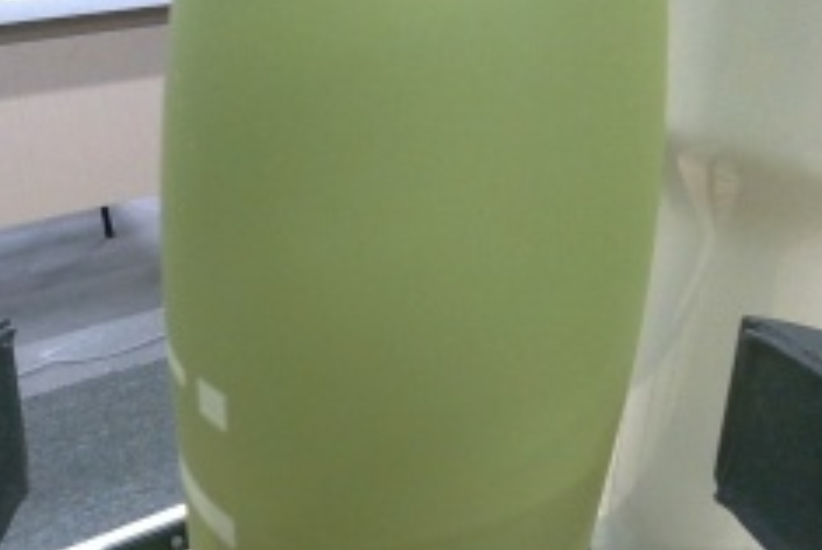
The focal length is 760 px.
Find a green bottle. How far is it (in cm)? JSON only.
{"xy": [417, 78], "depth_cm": 7.4}
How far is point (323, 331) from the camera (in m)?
0.086
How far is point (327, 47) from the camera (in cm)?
7.4
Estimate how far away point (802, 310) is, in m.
0.155
